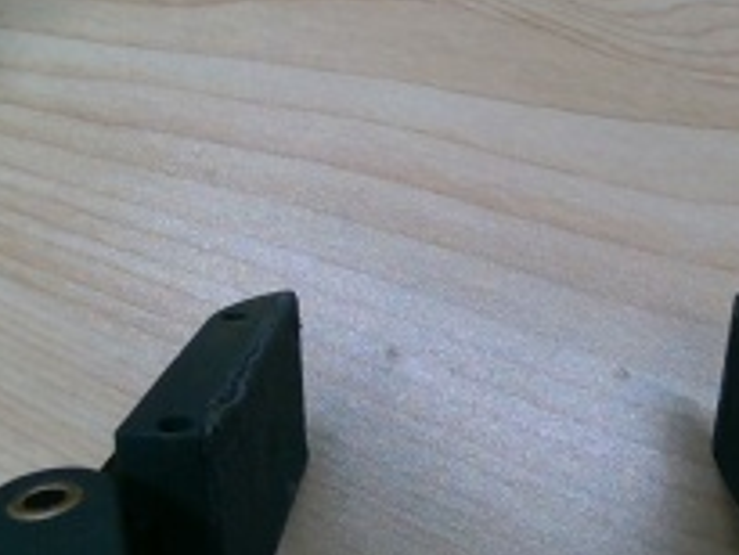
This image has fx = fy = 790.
- Guess how far the point at (109, 279) is from the lens. I need it in inches.
- Approximately 4.9 inches
- i need the depth for the point at (383, 37)
I need it in inches.
- Approximately 5.9 inches
- What is the range offset of the point at (452, 196) behind the point at (84, 502) in inches?
- Approximately 2.5 inches
- distance camera the point at (733, 48)
I need it in inches.
- Approximately 5.6 inches
- Who's farther from the camera here, the point at (135, 196) or the point at (463, 351)?
- The point at (135, 196)
- What is the distance between the point at (733, 48) and the point at (463, 351), measured point to point in inches?
- Approximately 3.2 inches
